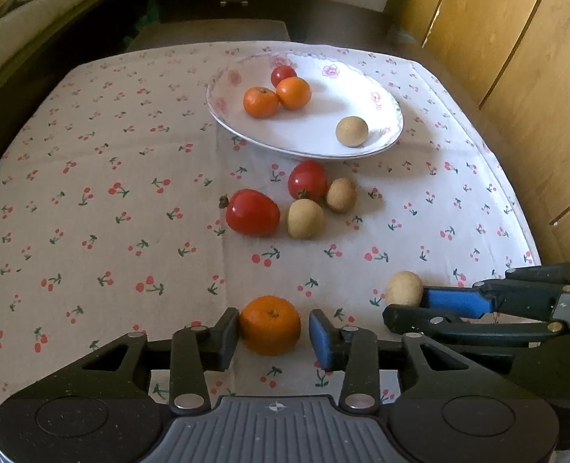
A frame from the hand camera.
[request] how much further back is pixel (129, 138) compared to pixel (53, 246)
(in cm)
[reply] 6.4 cm
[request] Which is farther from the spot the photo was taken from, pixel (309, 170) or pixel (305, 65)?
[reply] pixel (305, 65)
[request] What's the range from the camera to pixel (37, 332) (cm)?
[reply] 13.4 cm
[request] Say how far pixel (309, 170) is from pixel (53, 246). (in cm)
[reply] 20.3 cm
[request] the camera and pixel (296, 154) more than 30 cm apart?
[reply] no
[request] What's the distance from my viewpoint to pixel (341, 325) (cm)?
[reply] 17.5 cm
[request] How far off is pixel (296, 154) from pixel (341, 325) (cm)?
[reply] 11.8 cm
